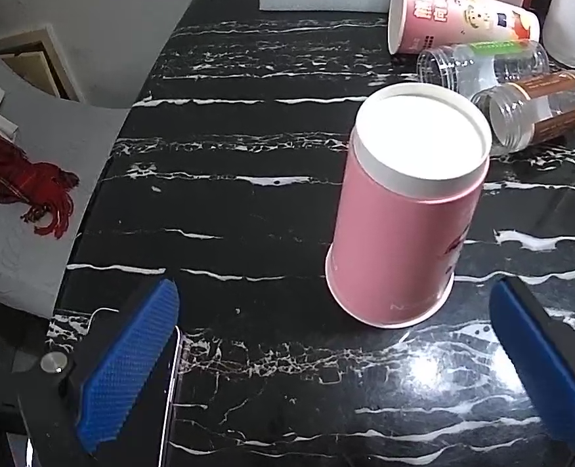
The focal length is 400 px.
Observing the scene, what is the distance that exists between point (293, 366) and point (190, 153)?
0.206m

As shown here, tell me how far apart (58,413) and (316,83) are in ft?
1.236

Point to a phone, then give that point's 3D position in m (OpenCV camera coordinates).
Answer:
(159, 426), at (-0.083, 0.126, 0.229)

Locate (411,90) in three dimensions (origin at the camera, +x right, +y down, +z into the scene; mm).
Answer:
(58, -66, 172)

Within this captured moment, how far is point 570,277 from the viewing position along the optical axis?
0.250 m

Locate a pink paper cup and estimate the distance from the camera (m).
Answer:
[404, 221], 0.165 m

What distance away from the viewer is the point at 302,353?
9.91 inches

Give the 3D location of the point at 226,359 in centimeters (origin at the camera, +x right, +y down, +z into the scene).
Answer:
(-4.0, 8.3, 25.4)

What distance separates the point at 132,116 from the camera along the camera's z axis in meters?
0.384

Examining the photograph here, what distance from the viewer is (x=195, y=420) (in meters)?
0.233

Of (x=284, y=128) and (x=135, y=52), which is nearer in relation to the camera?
(x=284, y=128)

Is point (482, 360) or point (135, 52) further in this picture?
point (135, 52)

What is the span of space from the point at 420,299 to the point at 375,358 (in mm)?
50

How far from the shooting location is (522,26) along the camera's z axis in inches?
13.06

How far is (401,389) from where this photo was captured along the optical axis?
0.232m

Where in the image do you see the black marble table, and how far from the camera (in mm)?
[277,145], 345 mm

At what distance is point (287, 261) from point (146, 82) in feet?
0.911

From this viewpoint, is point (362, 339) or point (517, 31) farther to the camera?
point (517, 31)

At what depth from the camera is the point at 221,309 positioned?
0.893 ft

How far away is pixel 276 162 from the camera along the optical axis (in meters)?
0.335
